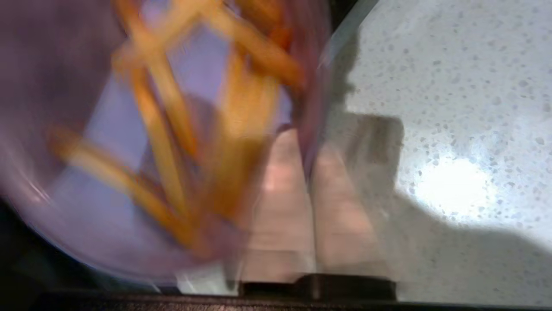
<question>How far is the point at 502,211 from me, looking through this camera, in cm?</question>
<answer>15.1 cm</answer>
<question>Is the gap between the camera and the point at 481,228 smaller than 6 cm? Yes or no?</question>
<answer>No</answer>
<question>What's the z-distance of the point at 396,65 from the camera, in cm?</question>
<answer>15.6 cm</answer>
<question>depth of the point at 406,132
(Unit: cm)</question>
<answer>16.0 cm</answer>
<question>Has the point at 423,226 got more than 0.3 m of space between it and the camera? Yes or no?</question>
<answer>No</answer>
